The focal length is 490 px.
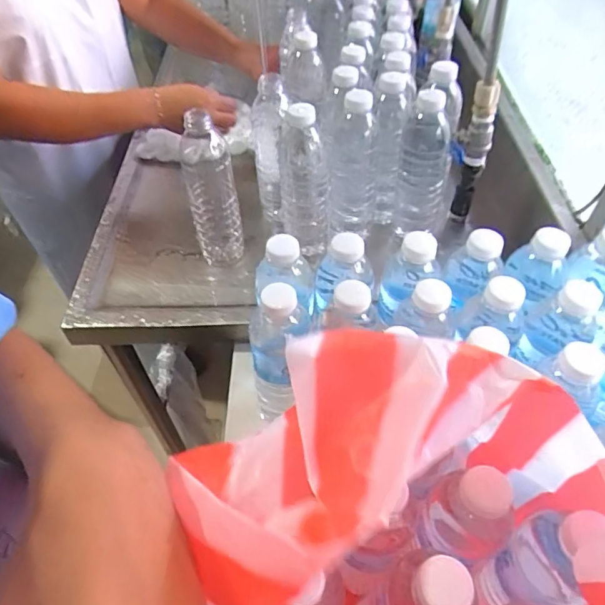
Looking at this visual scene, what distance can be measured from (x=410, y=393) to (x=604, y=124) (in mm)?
1084

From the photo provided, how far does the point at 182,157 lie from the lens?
81.3cm

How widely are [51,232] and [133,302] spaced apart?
47.2 centimetres

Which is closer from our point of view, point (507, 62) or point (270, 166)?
point (270, 166)

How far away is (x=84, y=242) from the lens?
995 mm

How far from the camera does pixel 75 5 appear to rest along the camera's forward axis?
0.74 m

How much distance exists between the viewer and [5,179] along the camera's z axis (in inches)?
35.85

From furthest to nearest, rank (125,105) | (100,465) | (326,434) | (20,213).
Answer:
(20,213), (125,105), (326,434), (100,465)

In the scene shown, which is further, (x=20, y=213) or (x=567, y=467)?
(x=20, y=213)

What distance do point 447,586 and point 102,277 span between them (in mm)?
563

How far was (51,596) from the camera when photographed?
0.18 m

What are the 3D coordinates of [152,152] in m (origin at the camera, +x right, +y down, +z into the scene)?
(-0.256, -0.256, 0.832)

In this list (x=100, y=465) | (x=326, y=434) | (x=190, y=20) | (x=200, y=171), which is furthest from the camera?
(x=190, y=20)

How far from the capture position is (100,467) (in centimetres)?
20.2

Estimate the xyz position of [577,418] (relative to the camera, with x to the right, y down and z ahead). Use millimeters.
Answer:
(157, 66, 278)

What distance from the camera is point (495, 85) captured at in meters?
0.56

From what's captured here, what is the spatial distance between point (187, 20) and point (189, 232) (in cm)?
40.9

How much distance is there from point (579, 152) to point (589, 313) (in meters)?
0.84

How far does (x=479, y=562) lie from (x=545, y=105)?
92.4 cm

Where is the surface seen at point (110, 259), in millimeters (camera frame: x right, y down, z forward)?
(-272, -61, 688)

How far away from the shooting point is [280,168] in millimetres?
642

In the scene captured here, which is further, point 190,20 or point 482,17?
point 482,17

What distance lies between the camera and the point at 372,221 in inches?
26.80
